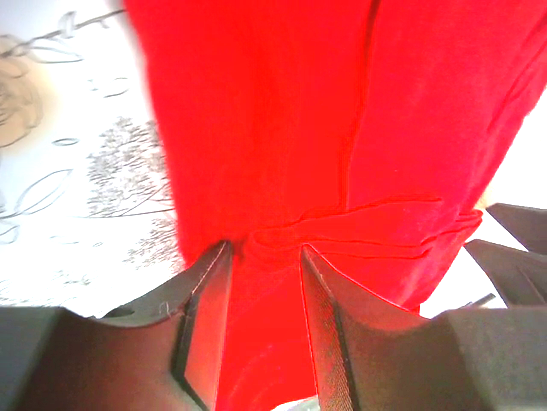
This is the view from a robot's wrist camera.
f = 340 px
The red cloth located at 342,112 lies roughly 0.066 m from the fingertips.
